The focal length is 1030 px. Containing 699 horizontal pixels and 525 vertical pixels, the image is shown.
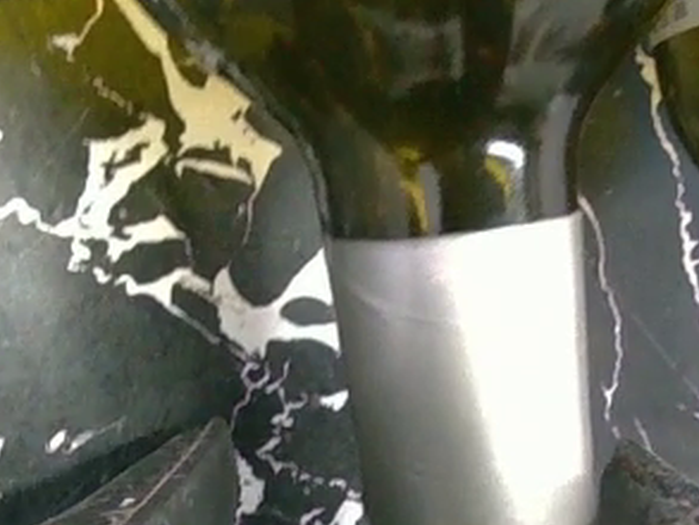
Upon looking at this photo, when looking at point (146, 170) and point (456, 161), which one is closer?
point (456, 161)

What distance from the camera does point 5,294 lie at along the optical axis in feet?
0.455

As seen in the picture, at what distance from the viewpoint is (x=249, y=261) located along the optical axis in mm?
158

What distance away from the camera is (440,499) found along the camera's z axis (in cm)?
10.8

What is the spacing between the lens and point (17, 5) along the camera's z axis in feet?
0.458

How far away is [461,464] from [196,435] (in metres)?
0.048

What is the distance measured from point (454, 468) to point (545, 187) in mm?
31

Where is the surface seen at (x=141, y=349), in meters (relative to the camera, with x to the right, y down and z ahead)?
(-0.029, 0.013, 0.149)

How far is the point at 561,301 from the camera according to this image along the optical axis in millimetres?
109

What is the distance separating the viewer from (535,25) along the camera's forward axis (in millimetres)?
99

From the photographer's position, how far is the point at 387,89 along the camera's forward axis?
101mm

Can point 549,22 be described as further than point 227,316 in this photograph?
No

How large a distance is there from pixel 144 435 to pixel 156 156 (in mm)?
40

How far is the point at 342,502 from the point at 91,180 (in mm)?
65

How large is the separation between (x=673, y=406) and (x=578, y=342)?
112mm

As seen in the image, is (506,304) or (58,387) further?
(58,387)

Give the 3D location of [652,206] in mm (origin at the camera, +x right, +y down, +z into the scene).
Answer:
(62, -11, 208)

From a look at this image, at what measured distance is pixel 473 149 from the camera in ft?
0.341

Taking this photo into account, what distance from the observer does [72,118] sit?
144mm

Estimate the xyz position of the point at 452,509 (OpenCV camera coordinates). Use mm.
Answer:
(11, 26, 107)

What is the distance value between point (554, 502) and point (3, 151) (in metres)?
0.083
